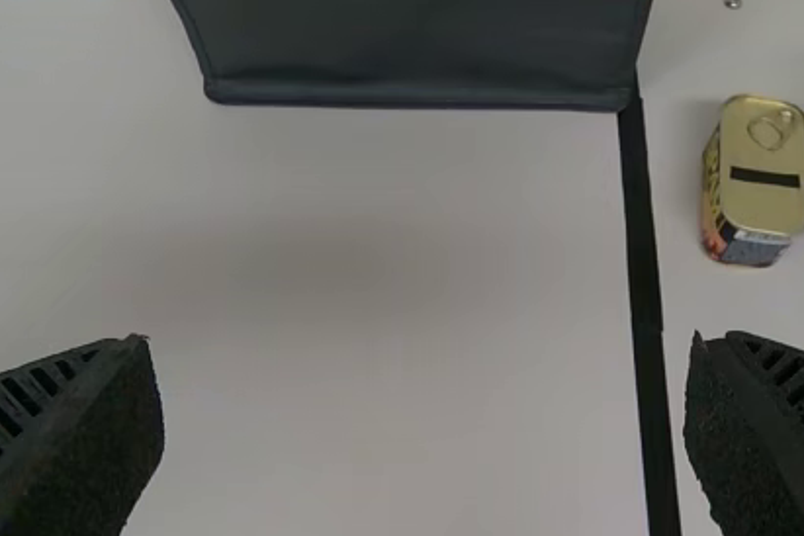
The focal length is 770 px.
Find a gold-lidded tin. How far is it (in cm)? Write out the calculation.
Location: (758, 159)
Opposite edges: (758, 96), (758, 265)
Span in pixels = 265 - 96 = 169 px
True span: about 10.7 cm
Distance from the camera = focal length * true span / span in pixels = 770 * 10.7 / 169 = 48.8 cm
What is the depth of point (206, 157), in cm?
51.8
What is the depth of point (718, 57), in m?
0.561
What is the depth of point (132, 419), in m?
0.105
